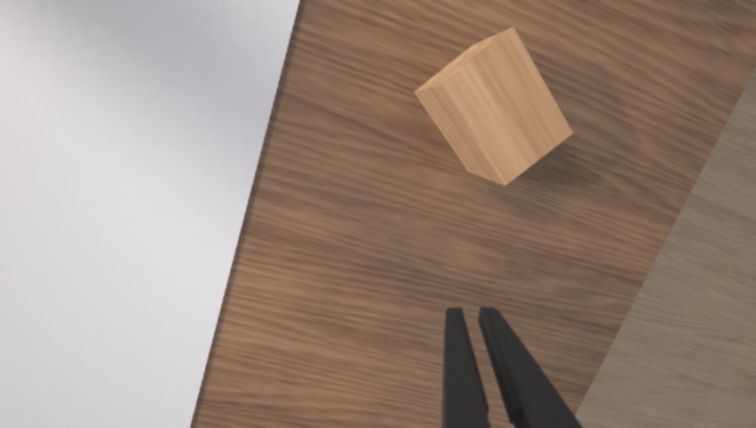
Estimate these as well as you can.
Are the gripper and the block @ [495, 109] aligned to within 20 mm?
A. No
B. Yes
A
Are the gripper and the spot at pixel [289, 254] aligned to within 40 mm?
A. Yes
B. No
B
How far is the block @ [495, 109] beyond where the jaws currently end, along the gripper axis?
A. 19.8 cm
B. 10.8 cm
B
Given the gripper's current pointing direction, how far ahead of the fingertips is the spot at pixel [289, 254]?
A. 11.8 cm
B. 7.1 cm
A
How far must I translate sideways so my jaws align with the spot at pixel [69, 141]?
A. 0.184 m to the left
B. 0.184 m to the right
A
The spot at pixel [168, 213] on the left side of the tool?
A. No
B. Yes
B
